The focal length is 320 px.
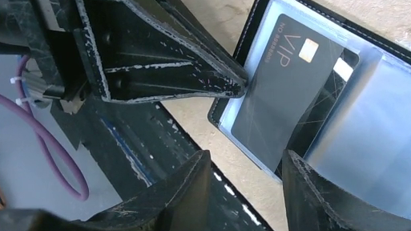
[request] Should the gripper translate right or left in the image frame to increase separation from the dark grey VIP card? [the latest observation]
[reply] left
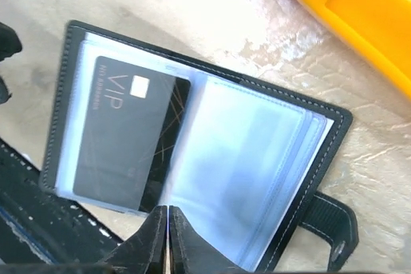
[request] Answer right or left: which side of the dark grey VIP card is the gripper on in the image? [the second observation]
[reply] right
